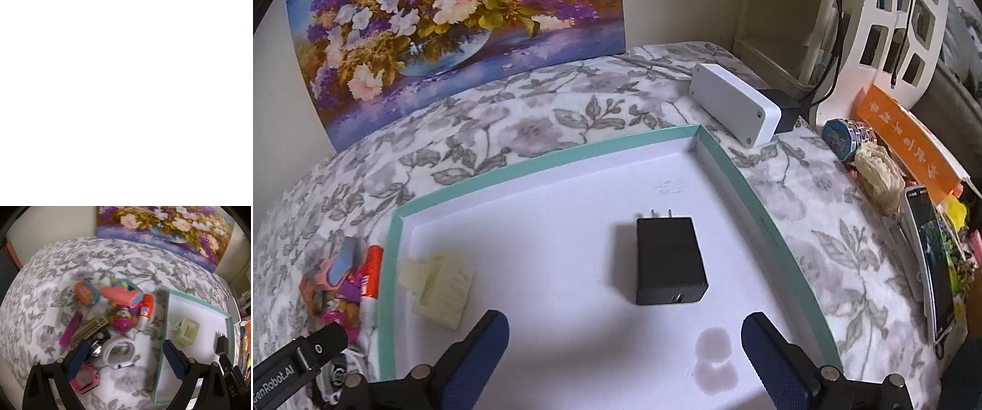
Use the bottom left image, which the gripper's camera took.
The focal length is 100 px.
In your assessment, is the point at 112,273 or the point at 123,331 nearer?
the point at 123,331

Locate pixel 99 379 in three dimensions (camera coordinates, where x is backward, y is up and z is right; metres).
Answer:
(-0.143, -0.122, -0.046)

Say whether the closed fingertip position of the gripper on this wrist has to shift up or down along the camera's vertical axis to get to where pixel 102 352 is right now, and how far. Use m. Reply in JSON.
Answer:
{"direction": "down", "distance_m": 0.022}

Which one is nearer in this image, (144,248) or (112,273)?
(112,273)

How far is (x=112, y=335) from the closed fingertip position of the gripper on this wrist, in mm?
53

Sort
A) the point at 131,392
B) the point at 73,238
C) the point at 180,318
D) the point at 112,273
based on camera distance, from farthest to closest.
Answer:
1. the point at 73,238
2. the point at 112,273
3. the point at 180,318
4. the point at 131,392

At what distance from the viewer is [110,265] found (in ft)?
0.81

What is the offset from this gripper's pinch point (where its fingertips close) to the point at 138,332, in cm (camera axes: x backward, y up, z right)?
(-5.2, -0.1, 2.5)

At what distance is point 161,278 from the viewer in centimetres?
24.1

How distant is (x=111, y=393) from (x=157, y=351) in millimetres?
121

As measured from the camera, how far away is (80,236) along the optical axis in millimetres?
352

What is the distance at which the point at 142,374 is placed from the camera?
151 mm

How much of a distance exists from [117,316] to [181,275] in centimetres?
24.4

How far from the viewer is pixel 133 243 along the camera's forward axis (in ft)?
1.04

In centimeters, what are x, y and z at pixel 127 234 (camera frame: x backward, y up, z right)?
(-30.2, 33.2, 1.1)

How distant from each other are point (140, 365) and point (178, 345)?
0.09 meters

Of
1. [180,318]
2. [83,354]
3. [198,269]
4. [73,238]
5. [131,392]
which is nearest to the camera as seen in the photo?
[83,354]

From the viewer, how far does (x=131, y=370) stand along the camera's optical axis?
15.4 centimetres

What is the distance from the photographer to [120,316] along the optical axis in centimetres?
15.9

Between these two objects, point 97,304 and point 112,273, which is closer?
point 97,304

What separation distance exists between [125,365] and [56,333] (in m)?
0.16

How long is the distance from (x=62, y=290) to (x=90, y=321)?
12.7cm

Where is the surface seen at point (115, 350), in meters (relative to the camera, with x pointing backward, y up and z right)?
(-0.167, -0.066, -0.017)

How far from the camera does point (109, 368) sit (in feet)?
0.50

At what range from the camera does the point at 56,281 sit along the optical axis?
0.22m

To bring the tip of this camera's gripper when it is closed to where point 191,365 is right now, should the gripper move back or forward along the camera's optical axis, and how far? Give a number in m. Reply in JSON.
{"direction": "back", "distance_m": 0.072}

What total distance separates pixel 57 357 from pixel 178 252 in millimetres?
534
